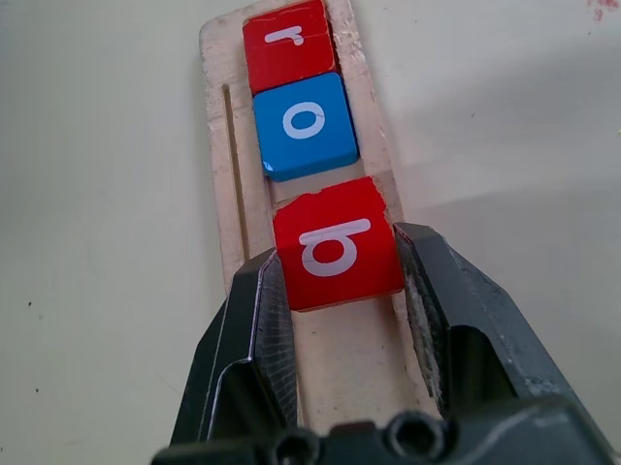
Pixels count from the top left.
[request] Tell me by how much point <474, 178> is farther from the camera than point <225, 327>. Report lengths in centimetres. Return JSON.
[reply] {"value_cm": 5.0}
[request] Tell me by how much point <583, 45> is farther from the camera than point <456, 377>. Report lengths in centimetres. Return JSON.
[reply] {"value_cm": 6.1}
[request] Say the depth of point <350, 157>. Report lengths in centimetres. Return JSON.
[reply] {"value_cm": 11.9}
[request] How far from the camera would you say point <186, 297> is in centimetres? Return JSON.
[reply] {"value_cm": 12.7}
